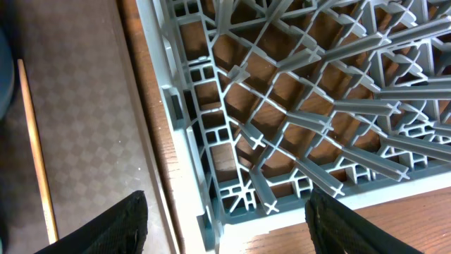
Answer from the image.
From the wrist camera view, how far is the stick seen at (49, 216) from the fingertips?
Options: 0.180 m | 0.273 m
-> 0.273 m
